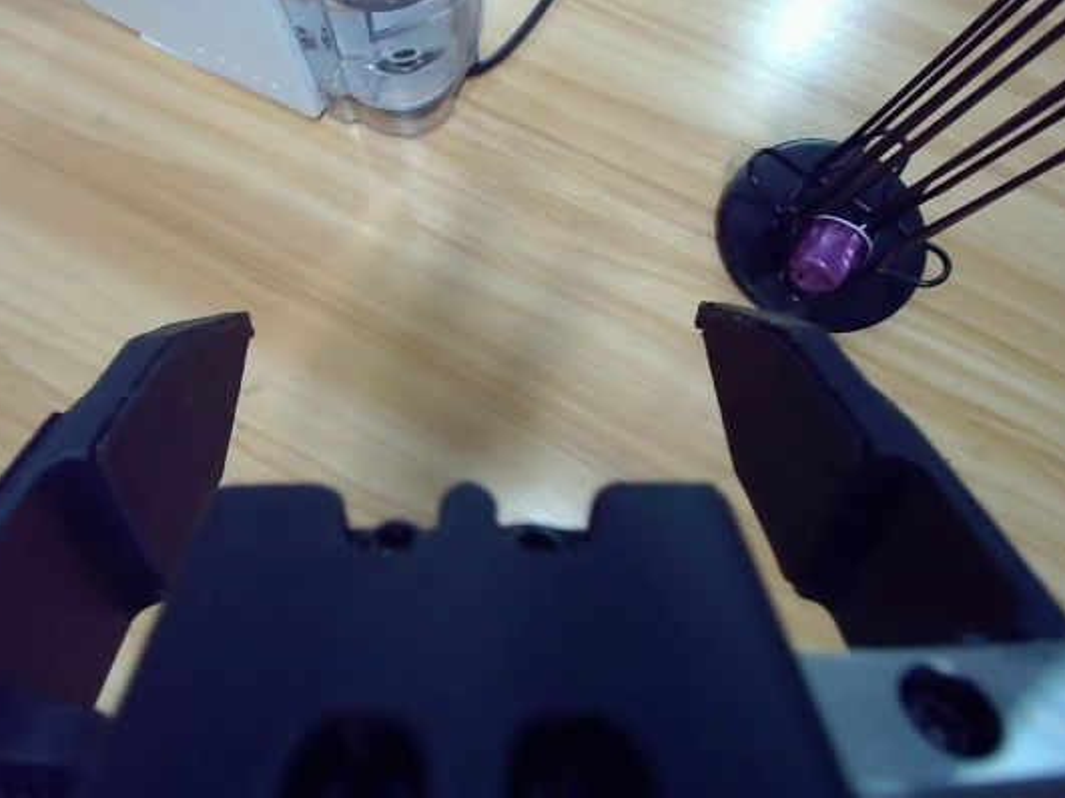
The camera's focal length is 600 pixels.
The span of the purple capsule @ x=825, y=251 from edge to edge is 3 cm.
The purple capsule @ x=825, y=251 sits 28 cm from the camera.
